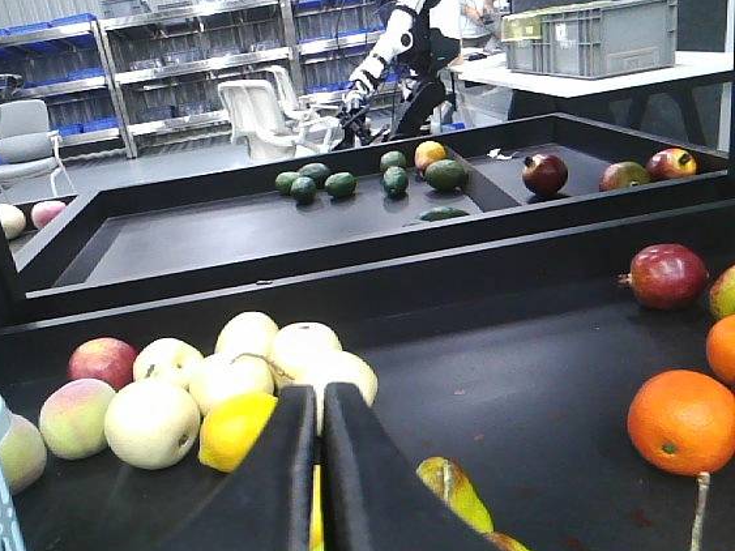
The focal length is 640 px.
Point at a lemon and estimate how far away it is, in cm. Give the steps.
Position in the image: (234, 423)
Endpoints: (208, 465), (252, 392)
Size in the image = sqrt((252 - 208)^2 + (465 - 392)^2) = 85 px
True size: about 7.4 cm
Depth = focal length * true size / size in the image = 640 * 7.4 / 85 = 55.7 cm
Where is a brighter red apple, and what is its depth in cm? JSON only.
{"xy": [101, 358], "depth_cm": 72.5}
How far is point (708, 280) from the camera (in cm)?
73.4
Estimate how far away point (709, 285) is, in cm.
79.4
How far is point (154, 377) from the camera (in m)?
0.68
